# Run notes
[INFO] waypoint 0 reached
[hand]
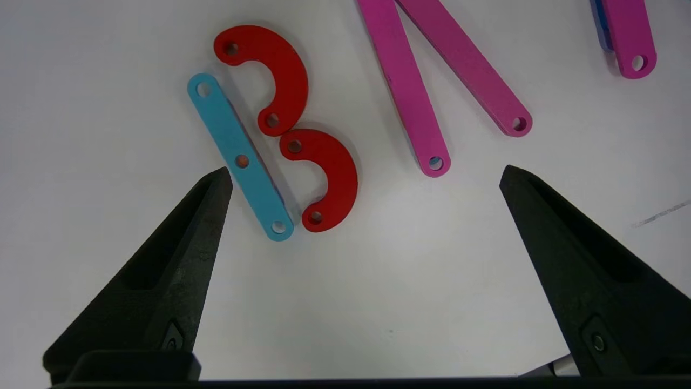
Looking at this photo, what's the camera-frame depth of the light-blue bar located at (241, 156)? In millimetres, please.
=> 232mm.
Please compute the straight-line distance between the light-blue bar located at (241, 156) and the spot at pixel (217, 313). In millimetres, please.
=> 125mm.
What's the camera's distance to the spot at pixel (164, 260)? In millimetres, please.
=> 82mm.
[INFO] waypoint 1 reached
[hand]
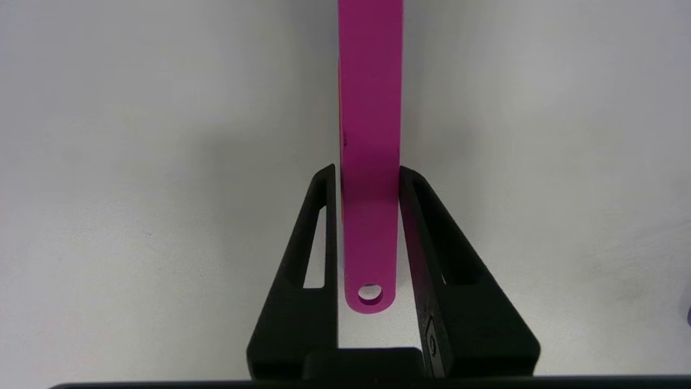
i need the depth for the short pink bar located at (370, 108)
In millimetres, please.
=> 108mm.
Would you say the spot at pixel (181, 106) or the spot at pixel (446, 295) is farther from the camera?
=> The spot at pixel (181, 106).
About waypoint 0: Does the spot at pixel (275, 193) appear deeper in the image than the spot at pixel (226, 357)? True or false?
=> False.
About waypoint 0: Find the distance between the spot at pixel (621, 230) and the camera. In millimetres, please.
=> 244mm.
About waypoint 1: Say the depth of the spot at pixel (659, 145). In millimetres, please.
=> 146mm.
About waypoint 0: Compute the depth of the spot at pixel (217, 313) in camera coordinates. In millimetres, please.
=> 265mm.
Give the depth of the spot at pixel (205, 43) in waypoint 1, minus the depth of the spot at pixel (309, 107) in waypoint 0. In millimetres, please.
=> -105mm.
